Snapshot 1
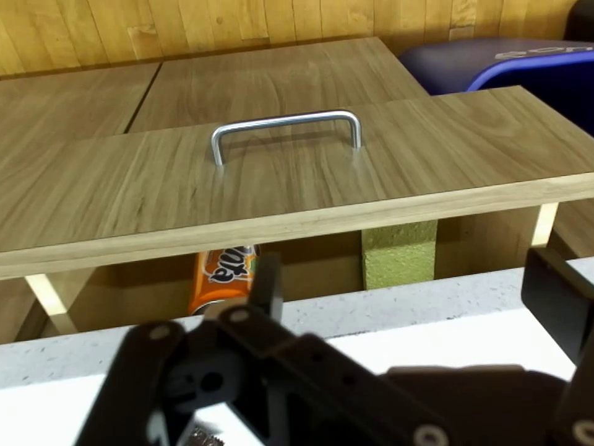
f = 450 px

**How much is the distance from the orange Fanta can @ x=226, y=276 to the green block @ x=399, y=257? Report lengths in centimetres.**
17.0 cm.

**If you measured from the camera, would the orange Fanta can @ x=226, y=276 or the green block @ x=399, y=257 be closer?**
The orange Fanta can.

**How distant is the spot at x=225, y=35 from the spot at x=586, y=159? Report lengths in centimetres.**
84.1 cm.

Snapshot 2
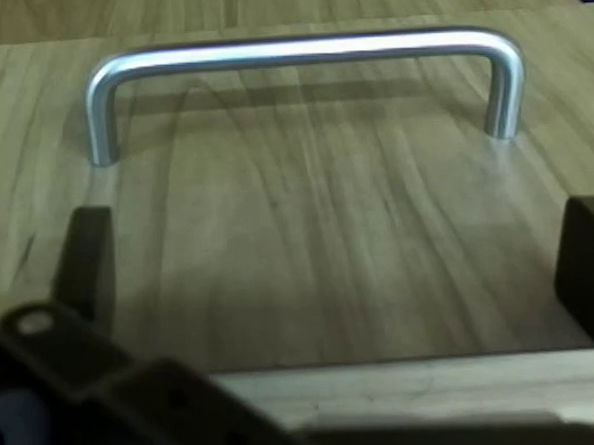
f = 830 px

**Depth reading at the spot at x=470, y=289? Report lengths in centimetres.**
17.6 cm.

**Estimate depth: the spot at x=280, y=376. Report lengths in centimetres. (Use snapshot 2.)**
15.6 cm.

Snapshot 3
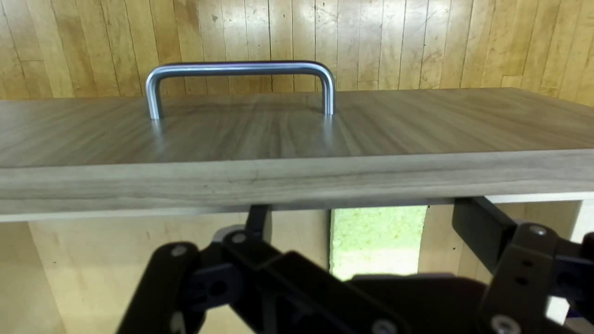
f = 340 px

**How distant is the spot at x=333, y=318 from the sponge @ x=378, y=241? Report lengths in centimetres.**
19.0 cm.

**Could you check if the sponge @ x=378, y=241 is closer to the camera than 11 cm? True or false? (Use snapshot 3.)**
False.

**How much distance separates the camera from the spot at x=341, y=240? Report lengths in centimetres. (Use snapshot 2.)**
18.8 cm.

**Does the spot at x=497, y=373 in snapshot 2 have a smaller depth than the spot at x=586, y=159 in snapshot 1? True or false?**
True.

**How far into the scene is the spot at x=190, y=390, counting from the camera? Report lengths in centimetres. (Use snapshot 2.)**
9.4 cm.

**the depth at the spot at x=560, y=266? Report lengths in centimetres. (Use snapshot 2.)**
17.1 cm.

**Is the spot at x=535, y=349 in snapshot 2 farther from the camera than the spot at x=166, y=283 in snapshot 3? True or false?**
True.

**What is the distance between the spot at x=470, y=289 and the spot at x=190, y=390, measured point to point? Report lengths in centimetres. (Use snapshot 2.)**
9.5 cm.

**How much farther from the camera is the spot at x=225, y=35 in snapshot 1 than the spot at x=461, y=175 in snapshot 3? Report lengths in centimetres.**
82.5 cm.

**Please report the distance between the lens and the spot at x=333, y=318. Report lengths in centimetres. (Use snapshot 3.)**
7.3 cm.

